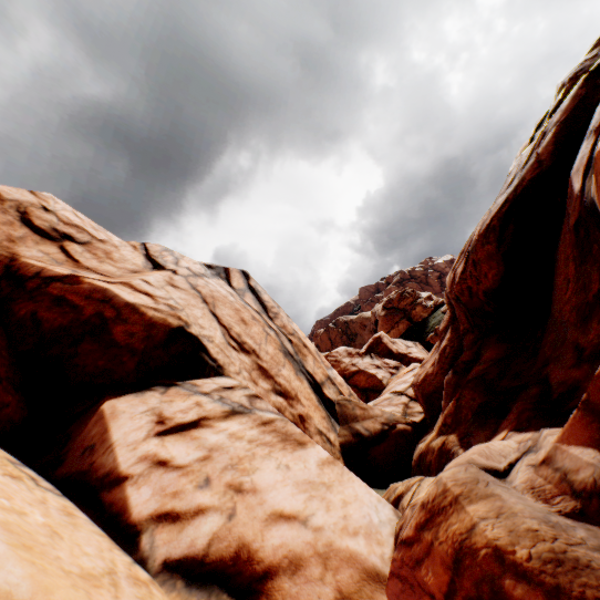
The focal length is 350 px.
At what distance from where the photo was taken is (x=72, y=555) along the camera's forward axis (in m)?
4.20

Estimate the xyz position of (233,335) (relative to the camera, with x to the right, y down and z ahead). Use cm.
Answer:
(-267, 142, 1431)

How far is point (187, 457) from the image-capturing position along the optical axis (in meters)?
7.20

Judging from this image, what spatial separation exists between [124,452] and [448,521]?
6157mm

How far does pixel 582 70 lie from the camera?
12.3 meters

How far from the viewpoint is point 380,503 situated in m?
6.54

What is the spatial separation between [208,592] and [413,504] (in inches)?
125

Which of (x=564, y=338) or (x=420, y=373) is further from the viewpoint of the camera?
(x=420, y=373)

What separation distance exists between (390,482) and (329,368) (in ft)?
23.7

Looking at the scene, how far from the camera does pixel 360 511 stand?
6313 millimetres

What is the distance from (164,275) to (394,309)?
65363mm

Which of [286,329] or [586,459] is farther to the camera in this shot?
[286,329]

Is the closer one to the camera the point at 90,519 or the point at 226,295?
the point at 90,519

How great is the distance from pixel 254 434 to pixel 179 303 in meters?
5.84

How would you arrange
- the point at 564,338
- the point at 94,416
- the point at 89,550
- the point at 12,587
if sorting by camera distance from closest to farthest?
1. the point at 12,587
2. the point at 89,550
3. the point at 564,338
4. the point at 94,416

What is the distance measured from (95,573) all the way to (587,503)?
16.7ft

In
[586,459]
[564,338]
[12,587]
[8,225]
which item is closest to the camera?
[12,587]

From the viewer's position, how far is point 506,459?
4.66 m

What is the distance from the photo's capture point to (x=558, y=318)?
7.07 meters

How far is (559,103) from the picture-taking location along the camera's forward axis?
12.2 metres

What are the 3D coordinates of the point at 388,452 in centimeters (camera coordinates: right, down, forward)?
(383, 658, 1560)

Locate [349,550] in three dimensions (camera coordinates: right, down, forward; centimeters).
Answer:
(76, 383, 558)

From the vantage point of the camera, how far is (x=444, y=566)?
340 cm
